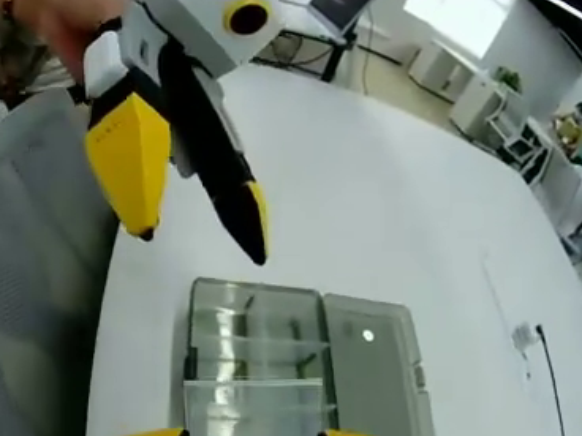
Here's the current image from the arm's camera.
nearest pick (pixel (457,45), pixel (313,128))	pixel (313,128)
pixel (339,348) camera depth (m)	0.290
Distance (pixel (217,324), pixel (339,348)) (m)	0.116
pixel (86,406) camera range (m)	0.209
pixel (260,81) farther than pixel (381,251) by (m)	0.240
